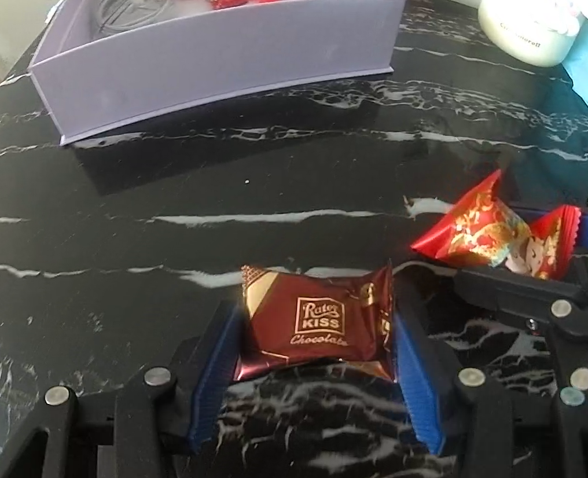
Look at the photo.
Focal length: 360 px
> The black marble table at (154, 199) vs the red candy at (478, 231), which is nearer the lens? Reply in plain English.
The red candy is the nearer one.
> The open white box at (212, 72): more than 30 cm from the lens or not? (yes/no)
No.
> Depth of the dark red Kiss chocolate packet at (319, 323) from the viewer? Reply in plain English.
Roughly 11.5 cm.
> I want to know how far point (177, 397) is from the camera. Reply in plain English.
The depth is 7.5 cm.
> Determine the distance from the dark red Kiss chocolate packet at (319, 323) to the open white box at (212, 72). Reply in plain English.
Best guess: 14.8 cm.
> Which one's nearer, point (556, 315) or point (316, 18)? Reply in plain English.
Point (556, 315) is closer.
